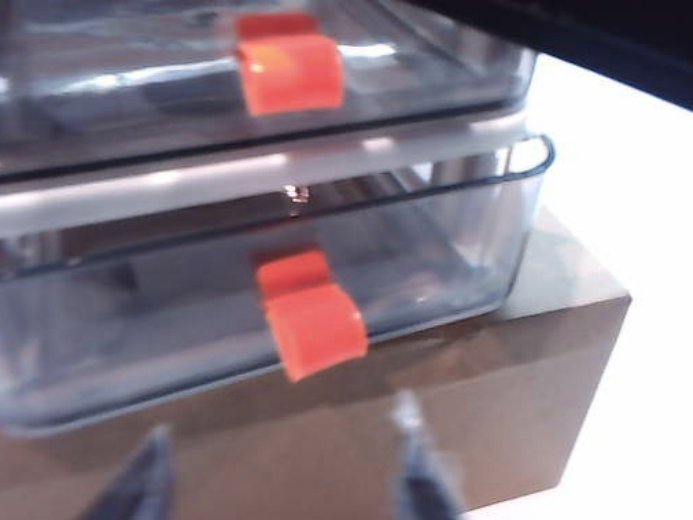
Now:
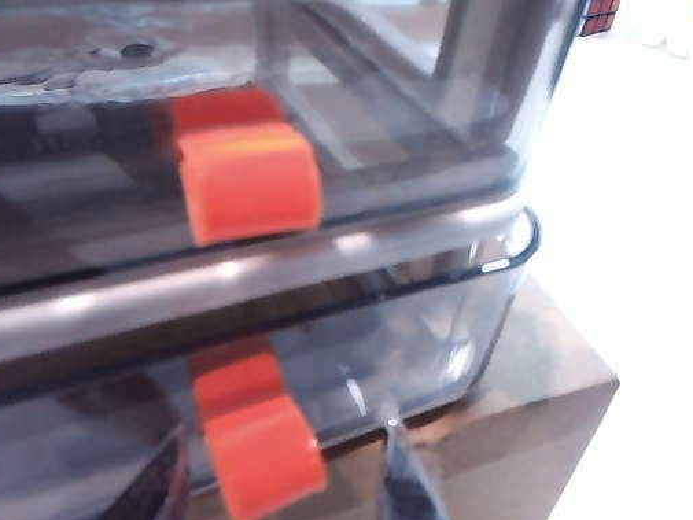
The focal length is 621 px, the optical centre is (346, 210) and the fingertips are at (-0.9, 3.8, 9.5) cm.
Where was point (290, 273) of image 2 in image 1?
[327, 162]
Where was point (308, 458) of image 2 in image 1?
[352, 326]
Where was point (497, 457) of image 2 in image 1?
[523, 362]
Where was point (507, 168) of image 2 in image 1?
[509, 86]
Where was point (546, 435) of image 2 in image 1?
[569, 343]
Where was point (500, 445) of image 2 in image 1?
[525, 350]
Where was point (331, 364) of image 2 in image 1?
[371, 265]
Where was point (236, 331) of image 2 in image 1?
[290, 217]
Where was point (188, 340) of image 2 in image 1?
[248, 222]
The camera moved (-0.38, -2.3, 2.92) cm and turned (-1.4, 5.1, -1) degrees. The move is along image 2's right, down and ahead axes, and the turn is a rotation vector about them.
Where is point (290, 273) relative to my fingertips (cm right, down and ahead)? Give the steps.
Same point in image 1: (327, 162)
Lens distortion: small
Corrected for the turn = (327, 162) rotated by (1.4, -5.1, 1) degrees = (272, 146)
Disparity in y = 146 − 273 = -127 px
Pixels from centre = 146 − 210 = -64 px
Depth = (focal length × move down − pixels from centre × move ahead) / disparity = (621 × (-2.3) − (-64) × 2.92) / (-127) = (-1428.3 − (-186.88)) / (-127) = -1241.42 / (-127) = 9.8 cm
Right of the camera = (x − centre x) × depth / focal length = (290 − 346) × 9.8 / 621 = -0.9 cm
Down from the camera = (y − centre y) × depth / focal length = (273 − 210) × 9.8 / 621 = 1.0 cm
Offset = (right, down, depth) − fingertips = (-0.9, 1.0, 9.8) − (-0.9, 3.8, 9.5) = (0.0, -2.8, 0.3) cm
Is that point where the fingertips would close? no
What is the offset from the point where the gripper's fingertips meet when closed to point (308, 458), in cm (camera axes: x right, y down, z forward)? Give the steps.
Same point in image 1: (352, 326)
Lens distortion: small
Corrected for the turn = (352, 326) rotated by (1.4, -5.1, 1) degrees = (295, 310)
Disparity in y = 310 − 458 = -148 px
Pixels from centre = 310 − 210 = 100 px
Depth = (focal length × move down − pixels from centre × move ahead) / disparity = (621 × (-2.3) − 100 × 2.92) / (-148) = (-1428.3 − 292) / (-148) = -1720.3 / (-148) = 11.6 cm
Right of the camera = (x − centre x) × depth / focal length = (308 − 346) × 11.6 / 621 = -0.7 cm
Down from the camera = (y − centre y) × depth / focal length = (458 − 210) × 11.6 / 621 = 4.6 cm
Offset = (right, down, depth) − fingertips = (-0.7, 4.6, 11.6) − (-0.9, 3.8, 9.5) = (0.2, 0.8, 2.1) cm
Is that point where the fingertips would close? maybe
